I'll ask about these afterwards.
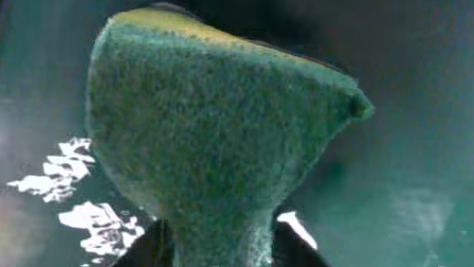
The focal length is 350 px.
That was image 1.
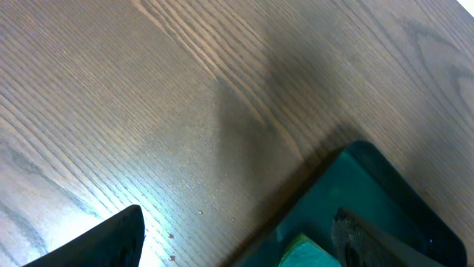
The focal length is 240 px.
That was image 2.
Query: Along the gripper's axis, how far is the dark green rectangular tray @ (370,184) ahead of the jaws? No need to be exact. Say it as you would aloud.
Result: Sixteen centimetres.
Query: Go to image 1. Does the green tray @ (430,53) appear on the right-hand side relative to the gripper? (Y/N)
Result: Y.
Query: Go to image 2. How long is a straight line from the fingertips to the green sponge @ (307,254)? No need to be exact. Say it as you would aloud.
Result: Eighteen centimetres.
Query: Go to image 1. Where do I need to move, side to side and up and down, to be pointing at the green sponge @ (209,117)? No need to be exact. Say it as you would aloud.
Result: Left: zero centimetres; up: four centimetres.
